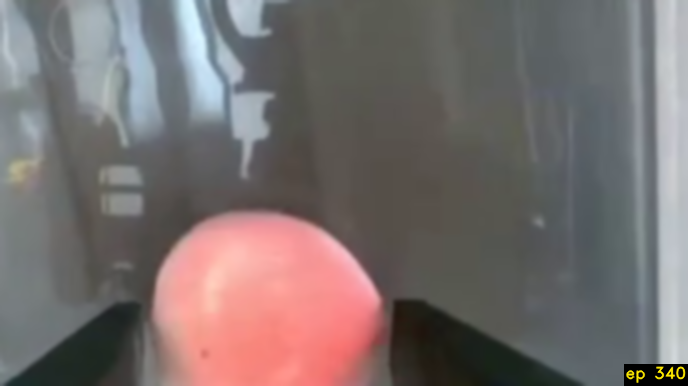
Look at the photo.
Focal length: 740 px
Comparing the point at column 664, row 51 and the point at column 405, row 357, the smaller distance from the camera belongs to the point at column 405, row 357.
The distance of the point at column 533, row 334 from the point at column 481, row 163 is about 3.0cm.
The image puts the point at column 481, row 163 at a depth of 12.3cm.
